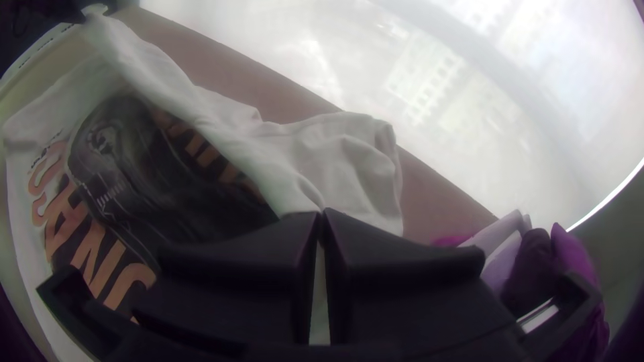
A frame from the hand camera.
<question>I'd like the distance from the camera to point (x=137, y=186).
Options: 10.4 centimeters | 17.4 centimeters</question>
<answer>17.4 centimeters</answer>
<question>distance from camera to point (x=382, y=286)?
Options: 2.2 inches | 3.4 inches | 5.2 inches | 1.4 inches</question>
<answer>1.4 inches</answer>
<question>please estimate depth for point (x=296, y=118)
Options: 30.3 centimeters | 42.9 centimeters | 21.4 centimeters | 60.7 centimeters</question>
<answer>30.3 centimeters</answer>
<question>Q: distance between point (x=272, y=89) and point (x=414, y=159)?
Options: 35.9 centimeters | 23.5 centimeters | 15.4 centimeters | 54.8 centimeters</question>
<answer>23.5 centimeters</answer>
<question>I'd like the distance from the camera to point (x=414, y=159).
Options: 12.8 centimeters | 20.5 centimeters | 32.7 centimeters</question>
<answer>32.7 centimeters</answer>
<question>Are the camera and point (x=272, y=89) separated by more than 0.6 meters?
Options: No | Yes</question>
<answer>No</answer>
